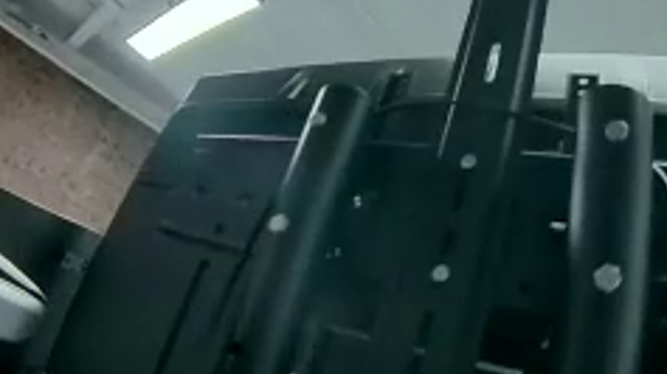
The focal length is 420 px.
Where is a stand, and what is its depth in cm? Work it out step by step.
Position in the image: (603, 251)
Edges: (566, 264), (648, 270)
Apparent size = sqrt((648 - 566)**2 + (270 - 264)**2) = 82 px
Real size ~ 4.3 cm
Depth = focal length * real size / apparent size = 420 * 4.3 / 82 = 22.0 cm
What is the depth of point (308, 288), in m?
0.289
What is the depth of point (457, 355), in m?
0.255
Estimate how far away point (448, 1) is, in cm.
186.2
